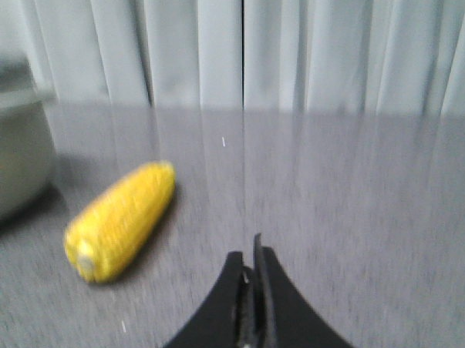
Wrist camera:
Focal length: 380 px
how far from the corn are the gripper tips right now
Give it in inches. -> 8.2 inches
